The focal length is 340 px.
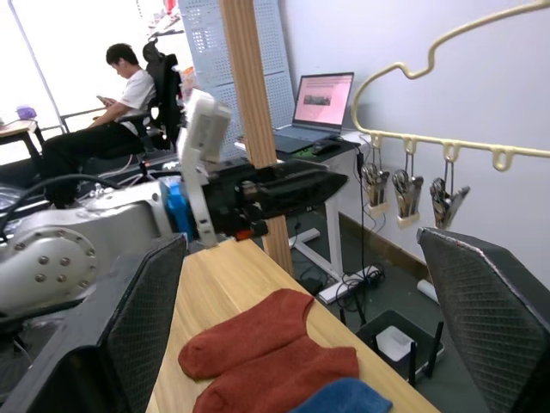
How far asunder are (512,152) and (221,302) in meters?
0.425

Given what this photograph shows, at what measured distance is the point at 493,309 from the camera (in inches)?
2.82

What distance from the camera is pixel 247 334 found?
1.464 feet

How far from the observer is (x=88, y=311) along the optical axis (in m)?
0.065

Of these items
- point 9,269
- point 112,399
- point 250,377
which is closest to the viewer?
point 112,399

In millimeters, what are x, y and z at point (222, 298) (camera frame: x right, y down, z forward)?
(-85, 148, 525)

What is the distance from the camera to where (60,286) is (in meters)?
0.214

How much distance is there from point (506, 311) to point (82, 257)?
0.228 meters

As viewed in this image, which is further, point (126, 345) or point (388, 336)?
point (388, 336)

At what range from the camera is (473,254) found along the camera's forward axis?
0.263 feet

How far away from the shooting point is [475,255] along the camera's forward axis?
7.9 centimetres

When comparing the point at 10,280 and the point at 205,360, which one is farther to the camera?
the point at 205,360

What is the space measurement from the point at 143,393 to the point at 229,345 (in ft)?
1.281

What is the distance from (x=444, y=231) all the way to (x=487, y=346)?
35 mm

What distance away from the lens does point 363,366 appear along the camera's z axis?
0.383m

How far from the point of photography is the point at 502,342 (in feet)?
0.225

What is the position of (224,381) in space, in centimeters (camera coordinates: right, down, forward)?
(-5.9, 20.2, 38.0)
